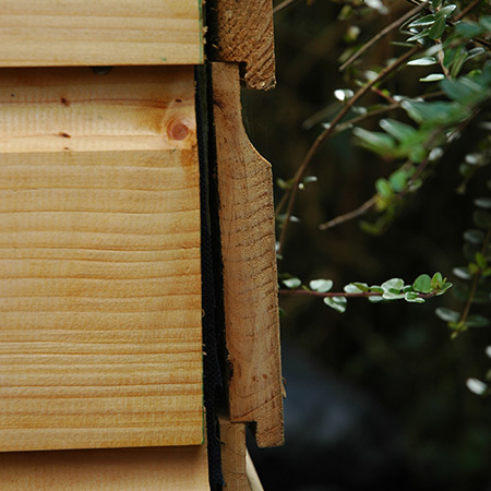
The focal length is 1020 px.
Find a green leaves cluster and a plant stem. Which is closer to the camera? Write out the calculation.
Green leaves cluster: pixel (374, 290), depth ≈ 32.7 cm
Plant stem: pixel (326, 135), depth ≈ 38.3 cm
Compare the depths: 32.7 < 38.3
Closer to the camera: green leaves cluster
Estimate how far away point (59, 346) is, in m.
0.287
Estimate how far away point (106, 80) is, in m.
0.284
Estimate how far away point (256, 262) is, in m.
0.300
